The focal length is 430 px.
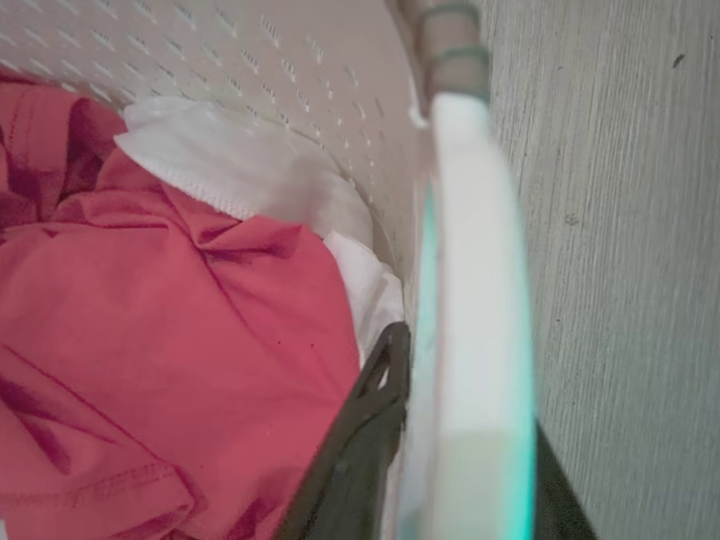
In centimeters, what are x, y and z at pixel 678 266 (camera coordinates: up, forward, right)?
(0.1, 18.1, 14.8)

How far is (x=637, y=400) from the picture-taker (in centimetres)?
18.0

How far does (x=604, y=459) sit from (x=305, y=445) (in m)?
0.134

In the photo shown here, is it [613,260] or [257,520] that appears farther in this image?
[613,260]

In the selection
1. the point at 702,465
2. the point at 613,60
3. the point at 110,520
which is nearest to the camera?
the point at 110,520

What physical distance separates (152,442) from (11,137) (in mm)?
119

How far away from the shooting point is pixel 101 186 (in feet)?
0.593

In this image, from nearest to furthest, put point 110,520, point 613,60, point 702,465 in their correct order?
point 110,520 < point 702,465 < point 613,60

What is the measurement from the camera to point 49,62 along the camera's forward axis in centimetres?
17.0

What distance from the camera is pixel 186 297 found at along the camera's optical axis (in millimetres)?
155

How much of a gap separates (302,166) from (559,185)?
0.123m

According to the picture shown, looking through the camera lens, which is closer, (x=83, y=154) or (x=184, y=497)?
(x=184, y=497)

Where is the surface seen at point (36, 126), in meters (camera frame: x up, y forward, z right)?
(0.051, 0.170, -0.114)

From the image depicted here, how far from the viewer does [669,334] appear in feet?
0.587

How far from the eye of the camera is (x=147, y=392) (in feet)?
0.515

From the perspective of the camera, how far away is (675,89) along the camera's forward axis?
0.617 feet

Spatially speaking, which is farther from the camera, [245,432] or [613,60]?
[613,60]

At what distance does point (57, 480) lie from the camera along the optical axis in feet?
0.481

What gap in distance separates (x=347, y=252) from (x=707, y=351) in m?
0.168

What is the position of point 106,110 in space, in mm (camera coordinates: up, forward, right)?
(60, 175, -94)

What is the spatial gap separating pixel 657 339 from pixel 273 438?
16.8cm

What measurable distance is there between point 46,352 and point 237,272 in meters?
0.068

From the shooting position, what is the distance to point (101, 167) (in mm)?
181
